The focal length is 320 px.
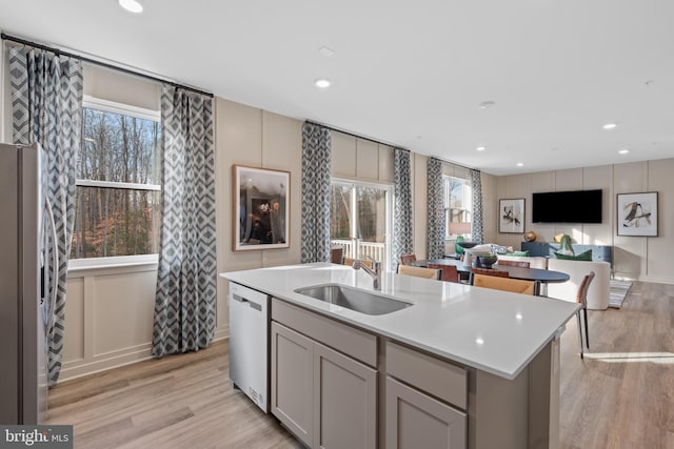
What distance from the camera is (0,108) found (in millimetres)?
2295

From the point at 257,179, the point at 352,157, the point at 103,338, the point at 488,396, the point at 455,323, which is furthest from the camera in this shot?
the point at 352,157

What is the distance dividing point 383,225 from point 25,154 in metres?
4.68

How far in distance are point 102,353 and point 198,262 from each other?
42.6 inches

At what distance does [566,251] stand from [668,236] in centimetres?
271

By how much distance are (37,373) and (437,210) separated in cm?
598

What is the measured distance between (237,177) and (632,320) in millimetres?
5307

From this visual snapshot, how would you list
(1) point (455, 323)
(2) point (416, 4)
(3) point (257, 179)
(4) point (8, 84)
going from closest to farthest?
(1) point (455, 323) < (2) point (416, 4) < (4) point (8, 84) < (3) point (257, 179)

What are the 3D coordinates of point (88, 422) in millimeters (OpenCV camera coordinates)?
(-1628, 1300, 2100)

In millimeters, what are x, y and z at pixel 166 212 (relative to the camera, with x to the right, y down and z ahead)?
(-1604, -109, 3016)

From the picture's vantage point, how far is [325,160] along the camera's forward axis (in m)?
4.32

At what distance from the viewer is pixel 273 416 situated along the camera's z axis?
2127 millimetres

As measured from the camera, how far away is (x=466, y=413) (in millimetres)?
1104

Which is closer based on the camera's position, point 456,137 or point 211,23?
point 211,23

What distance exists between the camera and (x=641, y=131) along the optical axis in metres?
4.62

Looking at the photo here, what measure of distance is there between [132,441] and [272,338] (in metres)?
1.02

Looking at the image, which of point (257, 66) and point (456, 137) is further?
point (456, 137)

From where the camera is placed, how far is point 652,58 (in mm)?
2545

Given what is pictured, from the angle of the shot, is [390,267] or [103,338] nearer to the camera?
[103,338]

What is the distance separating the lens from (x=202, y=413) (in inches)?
85.7

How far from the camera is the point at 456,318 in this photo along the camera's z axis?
1.50 metres

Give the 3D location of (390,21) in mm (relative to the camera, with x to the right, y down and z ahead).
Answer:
(352, -1344, 2115)

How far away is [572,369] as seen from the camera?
112 inches
